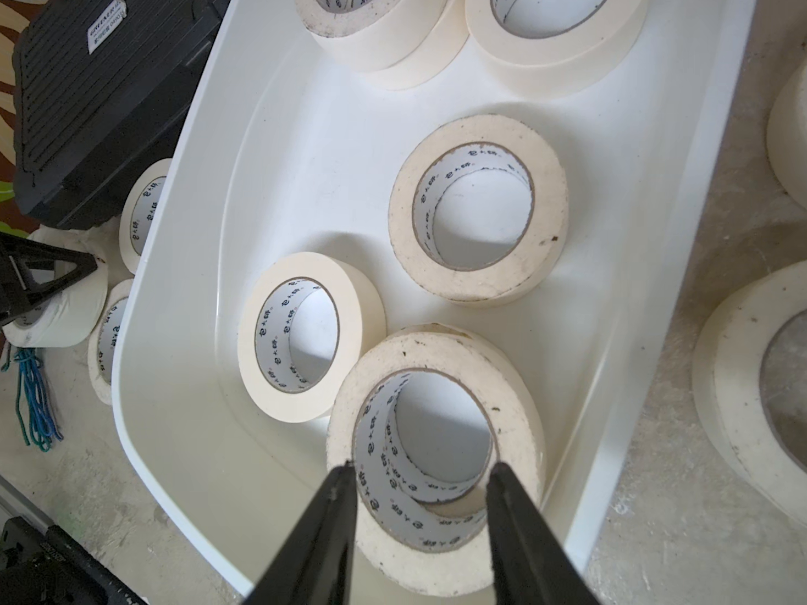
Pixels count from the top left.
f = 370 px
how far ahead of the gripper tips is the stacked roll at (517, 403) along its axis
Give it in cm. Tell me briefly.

Still 6.7 centimetres.

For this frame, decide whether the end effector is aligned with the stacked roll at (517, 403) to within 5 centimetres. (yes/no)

No.

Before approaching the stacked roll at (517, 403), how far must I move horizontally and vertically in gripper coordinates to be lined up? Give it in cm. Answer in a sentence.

You'd move 4.6 centimetres right and 3.9 centimetres down.

